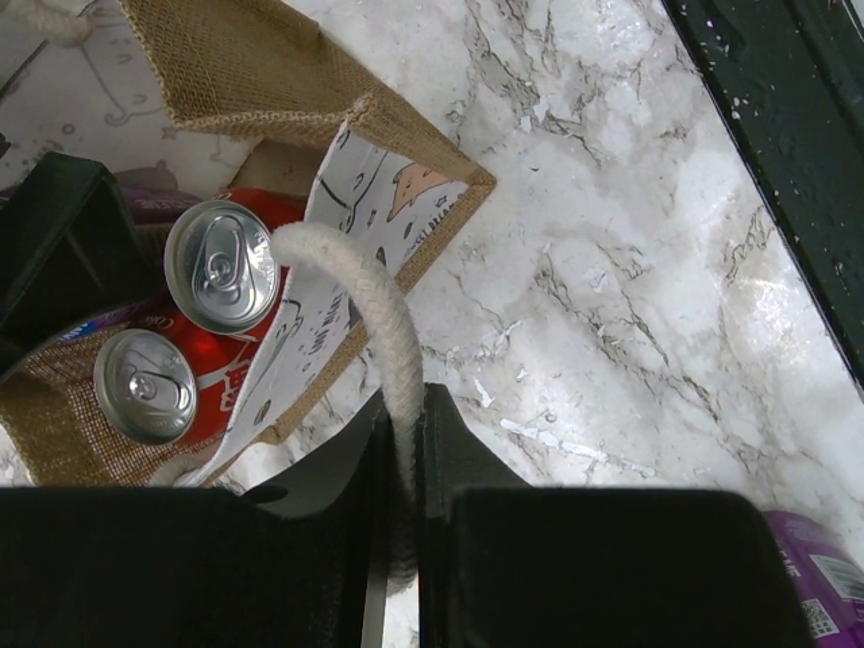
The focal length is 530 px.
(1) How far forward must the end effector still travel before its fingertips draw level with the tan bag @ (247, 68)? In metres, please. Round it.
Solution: 0.12 m
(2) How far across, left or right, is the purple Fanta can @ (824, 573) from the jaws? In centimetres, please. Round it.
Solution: 17 cm to the right
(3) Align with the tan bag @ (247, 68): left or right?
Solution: left
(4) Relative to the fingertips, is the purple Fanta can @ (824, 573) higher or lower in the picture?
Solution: lower
